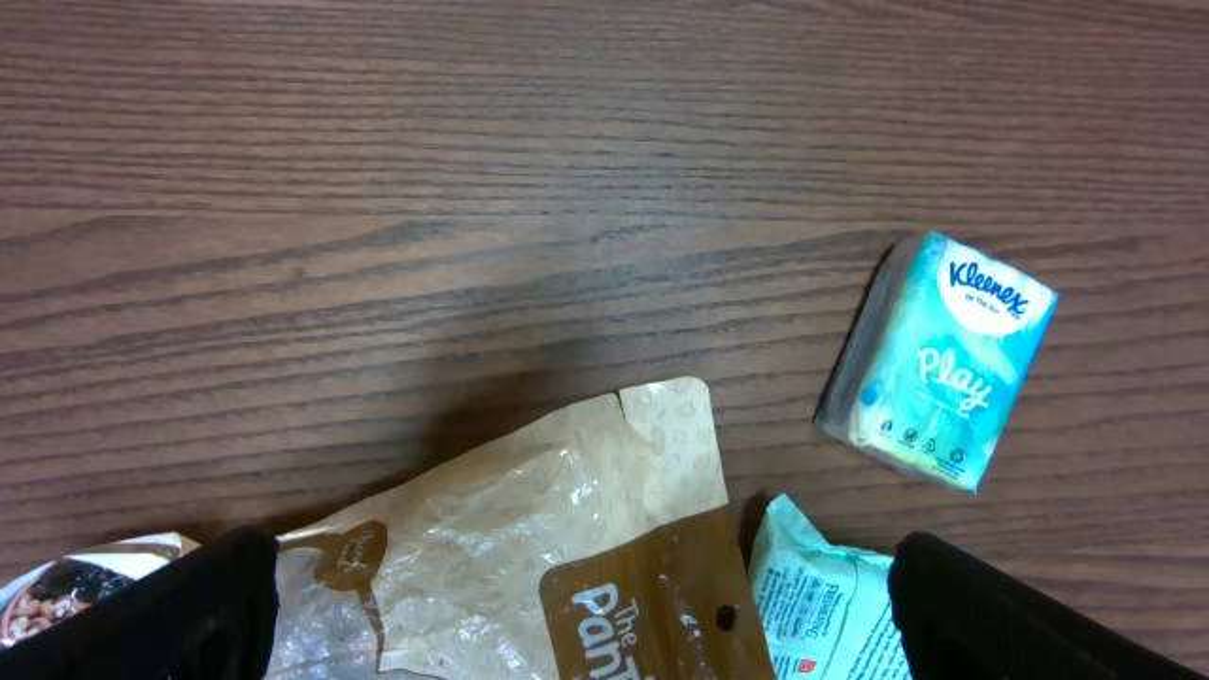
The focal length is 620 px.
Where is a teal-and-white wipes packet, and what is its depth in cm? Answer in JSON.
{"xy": [954, 314], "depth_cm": 19.6}
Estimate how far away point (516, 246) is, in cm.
21.5
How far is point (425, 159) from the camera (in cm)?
21.3
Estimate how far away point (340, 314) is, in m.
0.21
